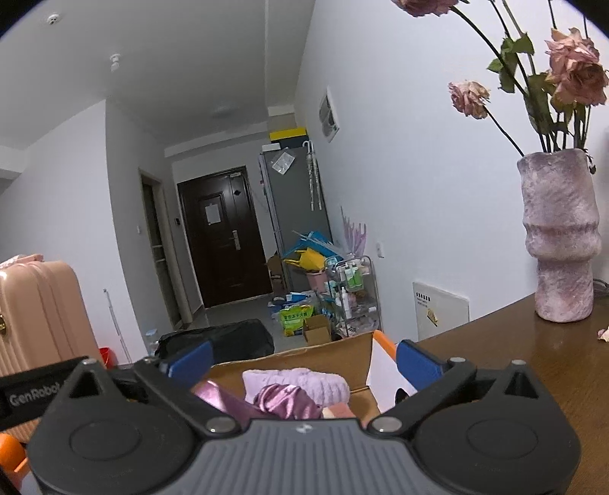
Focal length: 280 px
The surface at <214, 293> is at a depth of 454 cm.
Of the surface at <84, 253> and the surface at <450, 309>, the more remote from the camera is the surface at <84, 253>.
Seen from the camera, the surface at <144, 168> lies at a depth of 297 cm.
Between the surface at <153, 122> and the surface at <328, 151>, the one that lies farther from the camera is the surface at <153, 122>.
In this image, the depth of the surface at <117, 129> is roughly 222 cm.
